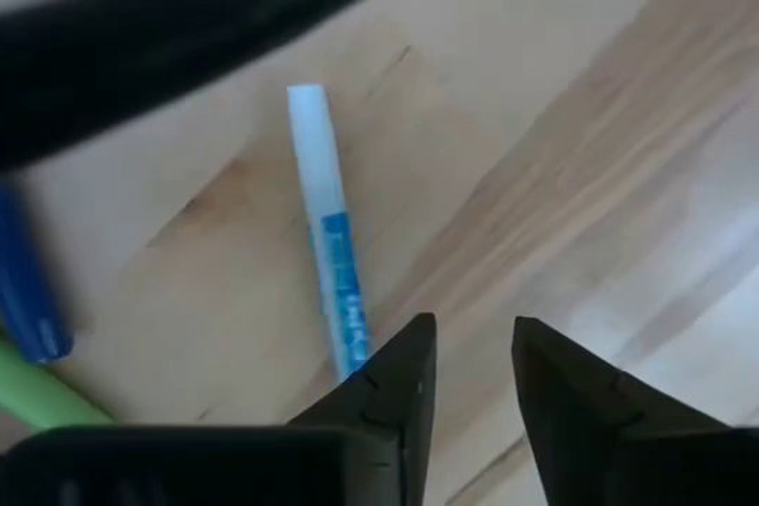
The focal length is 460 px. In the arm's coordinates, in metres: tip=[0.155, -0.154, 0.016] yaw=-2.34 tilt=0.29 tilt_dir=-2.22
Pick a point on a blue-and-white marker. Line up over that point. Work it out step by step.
Blue-and-white marker: at (328, 231)
Spot straight below the gripper: (440, 289)
Error right in the picture ≈ -0.032 m
Error up in the picture ≈ 0.022 m
Picture right, in the arm's axes = (cos(yaw), sin(yaw)) = (cos(-2.34), sin(-2.34)) = (-0.696, -0.718)
Picture up, in the arm's axes = (-sin(yaw), cos(yaw)) = (0.718, -0.696)
Move = error right × picture right + error up × picture up = -0.032 × (-0.696, -0.718) + 0.022 × (0.718, -0.696) = (0.038, 0.008) m
Target = tip + move = (0.155, -0.154) + (0.038, 0.008) = (0.193, -0.146) m
Distance to move = √(0.038² + 0.008²) = 0.039 m
Lined up before the move (within 0.02 m)? 0.039 ≥ 0.02, so no
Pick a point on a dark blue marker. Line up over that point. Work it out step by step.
Dark blue marker: at (17, 281)
Spot straight below the gripper: (440, 289)
Error right in the picture ≈ -0.102 m
Error up in the picture ≈ 0.015 m
Picture right, in the arm's axes = (cos(yaw), sin(yaw)) = (cos(-2.34), sin(-2.34)) = (-0.696, -0.718)
Picture up, in the arm's axes = (-sin(yaw), cos(yaw)) = (0.718, -0.696)
Move = error right × picture right + error up × picture up = -0.102 × (-0.696, -0.718) + 0.015 × (0.718, -0.696) = (0.082, 0.063) m
Target = tip + move = (0.155, -0.154) + (0.082, 0.063) = (0.237, -0.091) m
Distance to move = √(0.082² + 0.063²) = 0.103 m
Lined up before the move (within 0.02 m)? 0.103 ≥ 0.02, so no
